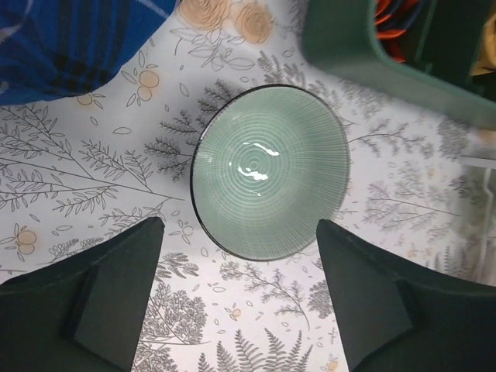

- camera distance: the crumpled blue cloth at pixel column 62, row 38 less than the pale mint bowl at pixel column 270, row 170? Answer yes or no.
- Yes
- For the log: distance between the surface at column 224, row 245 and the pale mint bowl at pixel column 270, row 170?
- 8.1 centimeters
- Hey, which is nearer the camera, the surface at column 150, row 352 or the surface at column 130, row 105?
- The surface at column 130, row 105
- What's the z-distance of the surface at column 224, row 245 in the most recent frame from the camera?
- 18.5 centimeters
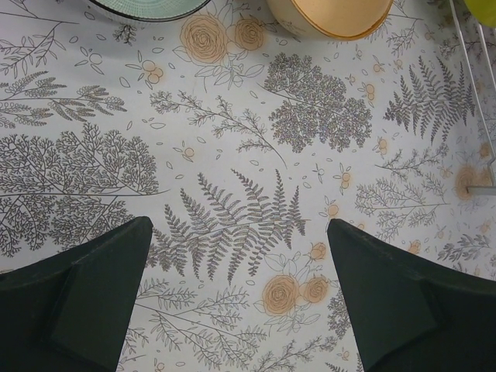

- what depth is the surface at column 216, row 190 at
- 25.8 centimeters
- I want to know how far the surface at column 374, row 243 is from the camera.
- 10.7 centimeters
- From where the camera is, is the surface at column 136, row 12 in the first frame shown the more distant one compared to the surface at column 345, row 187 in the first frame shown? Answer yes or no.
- No
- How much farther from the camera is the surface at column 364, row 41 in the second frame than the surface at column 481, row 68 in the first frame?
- 6.0 centimeters
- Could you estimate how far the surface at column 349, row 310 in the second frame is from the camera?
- 12.3 centimeters
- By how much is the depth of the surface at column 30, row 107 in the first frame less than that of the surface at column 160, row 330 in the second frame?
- 6.7 centimeters
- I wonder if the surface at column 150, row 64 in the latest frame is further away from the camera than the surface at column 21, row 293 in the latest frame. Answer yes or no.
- Yes
